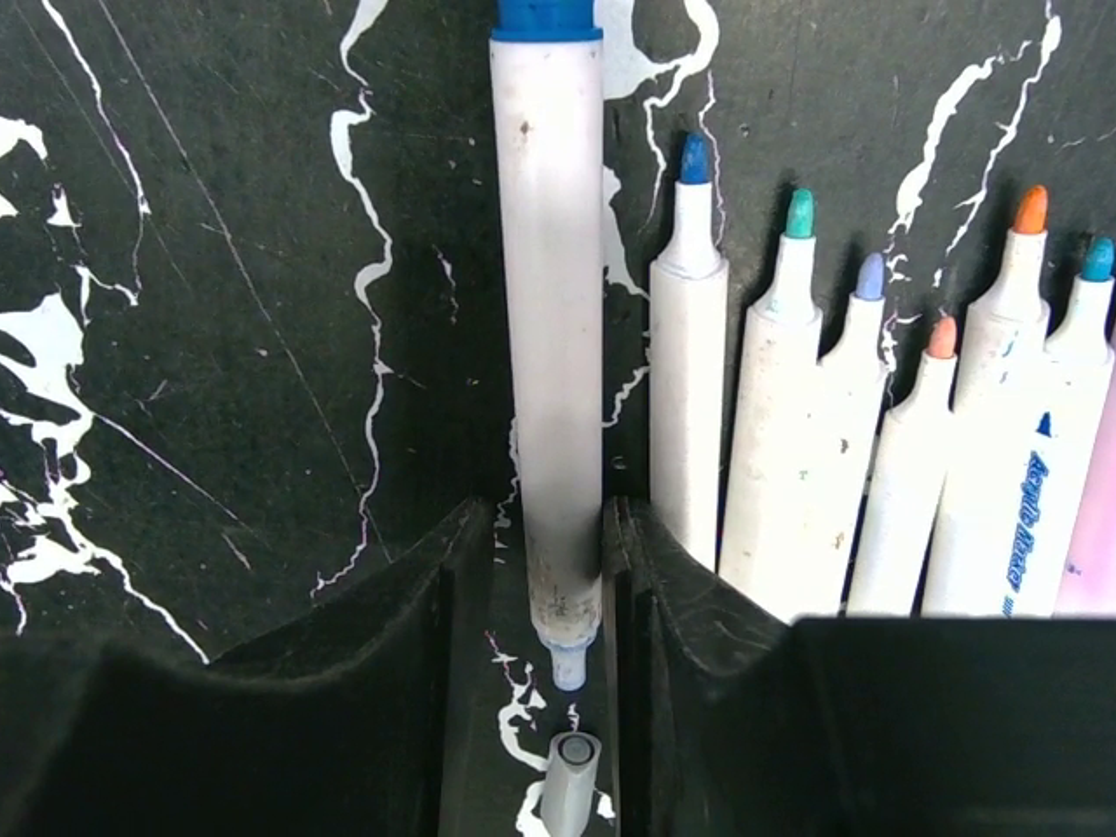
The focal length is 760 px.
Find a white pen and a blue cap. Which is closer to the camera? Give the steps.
White pen: pixel (909, 471), depth ≈ 14.2 cm
Blue cap: pixel (693, 156), depth ≈ 11.3 cm
Depths: 11.3 < 14.2
Closer to the camera: blue cap
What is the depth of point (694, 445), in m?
0.140
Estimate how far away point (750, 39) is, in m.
0.109
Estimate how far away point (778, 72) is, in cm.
11.2
